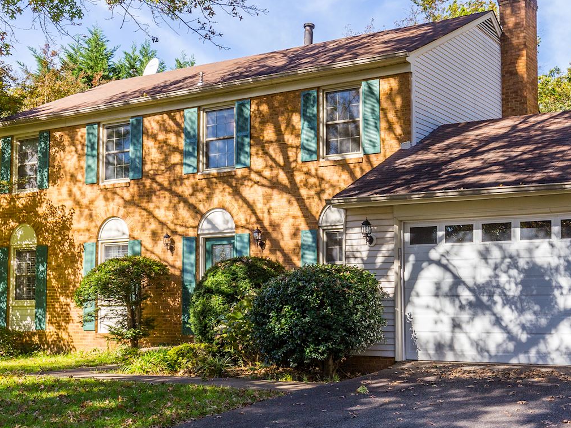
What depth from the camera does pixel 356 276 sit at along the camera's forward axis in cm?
1042

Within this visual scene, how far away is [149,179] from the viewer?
15644mm

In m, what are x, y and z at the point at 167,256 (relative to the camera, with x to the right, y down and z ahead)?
(-2.55, 0.95, 15.09)

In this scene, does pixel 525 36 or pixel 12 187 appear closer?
pixel 525 36

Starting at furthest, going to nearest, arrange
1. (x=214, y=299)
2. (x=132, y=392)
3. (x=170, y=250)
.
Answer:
(x=170, y=250) > (x=214, y=299) > (x=132, y=392)

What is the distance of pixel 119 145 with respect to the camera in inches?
650

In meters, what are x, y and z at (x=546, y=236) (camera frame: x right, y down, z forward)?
(4.01, 0.33, 9.68)

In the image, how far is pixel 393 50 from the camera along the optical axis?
40.0ft

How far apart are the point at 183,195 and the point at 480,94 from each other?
23.2 ft

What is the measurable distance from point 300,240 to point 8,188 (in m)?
8.92

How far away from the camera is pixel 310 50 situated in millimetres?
15623

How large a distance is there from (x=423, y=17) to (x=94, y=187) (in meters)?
15.9

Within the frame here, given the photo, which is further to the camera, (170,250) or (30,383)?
(170,250)

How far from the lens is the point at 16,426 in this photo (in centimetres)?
755

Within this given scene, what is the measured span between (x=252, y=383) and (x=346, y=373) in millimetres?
1541

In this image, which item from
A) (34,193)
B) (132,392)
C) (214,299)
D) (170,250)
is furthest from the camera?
(34,193)

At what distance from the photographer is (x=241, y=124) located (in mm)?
14299

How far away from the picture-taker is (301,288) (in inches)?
401

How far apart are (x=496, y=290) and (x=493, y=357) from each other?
1063 millimetres

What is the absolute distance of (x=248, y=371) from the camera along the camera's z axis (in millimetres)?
11029

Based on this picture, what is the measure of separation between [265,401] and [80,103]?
11430 millimetres

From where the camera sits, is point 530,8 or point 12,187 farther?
point 12,187

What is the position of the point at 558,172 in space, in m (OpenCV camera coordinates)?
(4.08, -0.63, 9.45)
